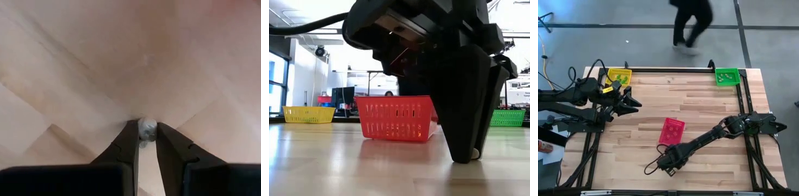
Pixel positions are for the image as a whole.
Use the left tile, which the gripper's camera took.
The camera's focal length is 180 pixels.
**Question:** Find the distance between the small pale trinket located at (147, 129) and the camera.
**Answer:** roughly 10.2 cm

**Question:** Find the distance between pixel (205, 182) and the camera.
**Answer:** roughly 4.6 cm

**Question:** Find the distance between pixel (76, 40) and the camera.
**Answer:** roughly 9.0 cm

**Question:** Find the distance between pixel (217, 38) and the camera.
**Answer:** roughly 8.5 cm

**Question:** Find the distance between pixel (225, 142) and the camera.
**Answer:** roughly 11.1 cm

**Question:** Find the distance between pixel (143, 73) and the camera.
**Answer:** roughly 9.5 cm

